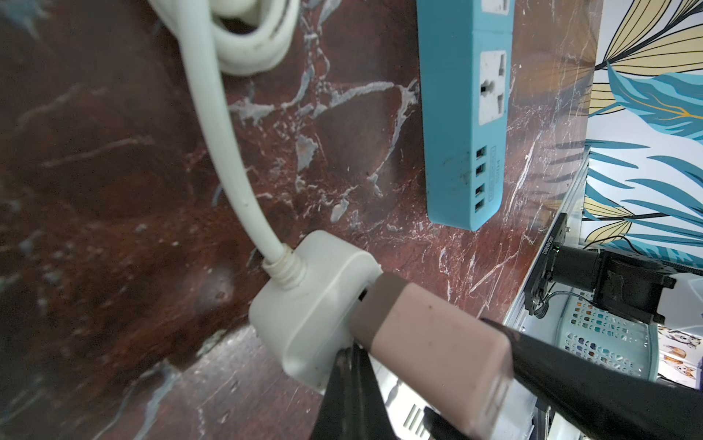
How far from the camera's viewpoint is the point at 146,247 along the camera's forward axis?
0.076 metres

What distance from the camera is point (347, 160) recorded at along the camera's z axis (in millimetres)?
120

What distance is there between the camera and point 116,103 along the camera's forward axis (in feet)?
0.217

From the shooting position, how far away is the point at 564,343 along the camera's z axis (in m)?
0.682

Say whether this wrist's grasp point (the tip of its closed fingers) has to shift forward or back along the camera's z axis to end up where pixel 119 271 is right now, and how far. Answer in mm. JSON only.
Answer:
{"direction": "back", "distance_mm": 23}

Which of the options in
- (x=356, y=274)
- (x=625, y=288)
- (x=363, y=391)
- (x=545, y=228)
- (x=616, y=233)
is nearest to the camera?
(x=363, y=391)

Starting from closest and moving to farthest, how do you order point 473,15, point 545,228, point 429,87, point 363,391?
point 363,391, point 473,15, point 429,87, point 545,228

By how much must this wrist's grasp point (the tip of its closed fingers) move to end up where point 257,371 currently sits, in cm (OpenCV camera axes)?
(-4.1, 1.3, 1.4)

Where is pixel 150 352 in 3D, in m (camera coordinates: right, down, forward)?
(-0.066, 0.041, 0.081)

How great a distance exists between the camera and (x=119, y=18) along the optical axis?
0.064 metres

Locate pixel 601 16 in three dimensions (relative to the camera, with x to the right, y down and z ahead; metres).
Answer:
(0.430, -0.325, 0.421)

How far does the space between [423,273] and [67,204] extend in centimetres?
18.3

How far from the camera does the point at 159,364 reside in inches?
3.29

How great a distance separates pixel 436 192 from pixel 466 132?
0.040 metres

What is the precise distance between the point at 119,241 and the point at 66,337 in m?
0.027

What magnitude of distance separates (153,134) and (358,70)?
8.6cm

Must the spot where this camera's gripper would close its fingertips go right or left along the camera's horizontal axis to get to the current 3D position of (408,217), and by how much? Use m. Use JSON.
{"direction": "right", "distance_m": 0.038}

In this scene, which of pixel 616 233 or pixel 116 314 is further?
pixel 616 233

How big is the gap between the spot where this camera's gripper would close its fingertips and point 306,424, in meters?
0.071

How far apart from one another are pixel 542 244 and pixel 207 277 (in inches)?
20.44

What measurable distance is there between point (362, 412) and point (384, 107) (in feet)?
0.403

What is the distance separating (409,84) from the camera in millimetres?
140

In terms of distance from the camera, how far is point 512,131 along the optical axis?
0.825 feet

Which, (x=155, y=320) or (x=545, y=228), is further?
(x=545, y=228)

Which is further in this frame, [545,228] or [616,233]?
[616,233]

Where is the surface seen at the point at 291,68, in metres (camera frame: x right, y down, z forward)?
(-0.023, -0.054, 0.094)

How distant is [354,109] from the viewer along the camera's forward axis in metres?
0.117
